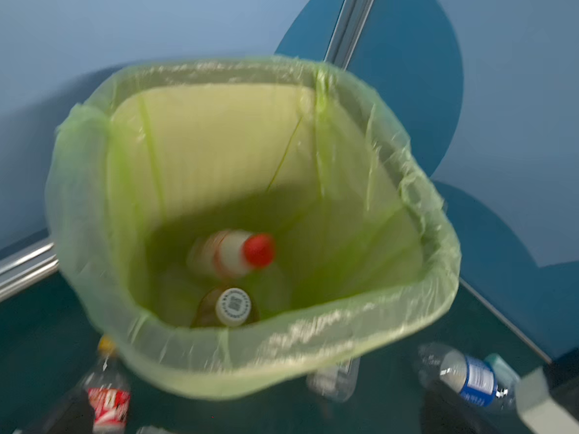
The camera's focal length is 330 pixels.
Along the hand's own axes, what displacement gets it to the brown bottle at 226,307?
2.5 centimeters left / 13.8 centimeters down / 18.1 centimeters forward
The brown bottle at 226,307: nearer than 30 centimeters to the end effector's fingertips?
Yes
